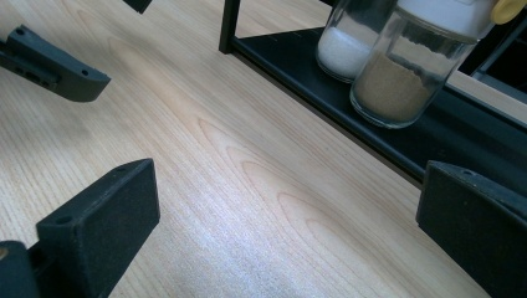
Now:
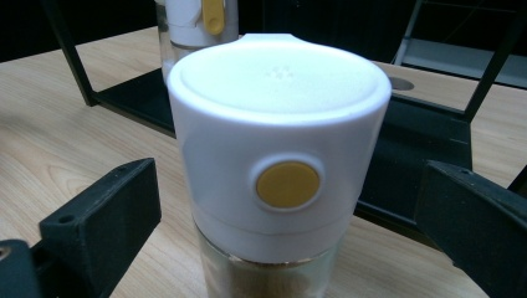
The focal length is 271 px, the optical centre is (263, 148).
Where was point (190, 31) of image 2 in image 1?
[455, 7]
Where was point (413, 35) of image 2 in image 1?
[490, 70]
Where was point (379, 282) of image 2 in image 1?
out of view
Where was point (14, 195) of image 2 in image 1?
[169, 148]
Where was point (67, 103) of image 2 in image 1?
[195, 40]
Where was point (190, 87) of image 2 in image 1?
out of view
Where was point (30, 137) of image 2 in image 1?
[166, 71]
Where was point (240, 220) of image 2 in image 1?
out of view
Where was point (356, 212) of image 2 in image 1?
out of view
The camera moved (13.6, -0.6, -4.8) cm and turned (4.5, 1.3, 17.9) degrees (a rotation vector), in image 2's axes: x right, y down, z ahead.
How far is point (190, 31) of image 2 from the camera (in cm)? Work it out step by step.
Same point in image 1: (455, 7)
Lens distortion: small
With the camera's turn undone = (455, 7) rotated by (-4.5, -1.3, -17.9) degrees = (392, -13)
Parallax in x = 392 - 190 = 202 px
Pixels from centre = 392 - 263 = 129 px
Depth = (focal length * move right - pixels from centre * move ahead) / parallax = (271 * 13.6 - 129 * (-4.8)) / 202 = (3685.6 - (-619.2)) / 202 = 4304.8 / 202 = 21.3 cm
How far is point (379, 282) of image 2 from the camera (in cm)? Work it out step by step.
Same point in image 1: out of view, so can't triangulate
Depth by eye: about 15.9 cm
